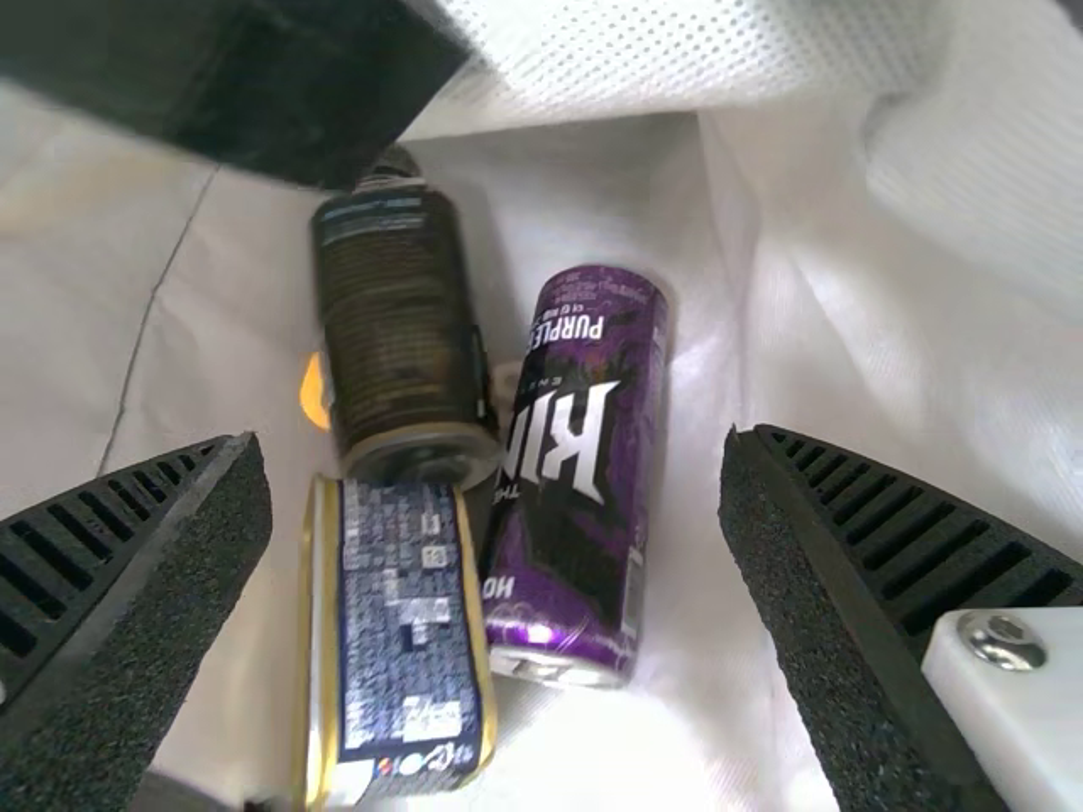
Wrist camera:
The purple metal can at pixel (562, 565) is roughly 5 cm across.
